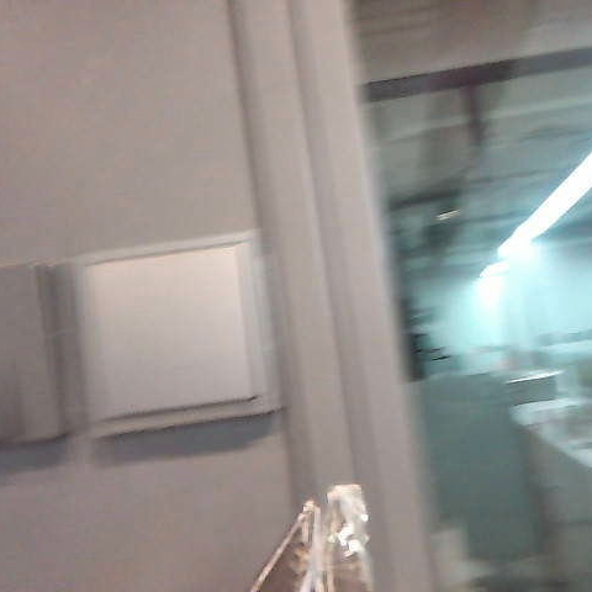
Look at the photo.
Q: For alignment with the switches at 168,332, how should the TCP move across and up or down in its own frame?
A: To center the switches at 168,332 on the tool axis, the gripper moves 0.098 m to the left and 0.078 m down.
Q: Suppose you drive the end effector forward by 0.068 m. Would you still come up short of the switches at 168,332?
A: yes
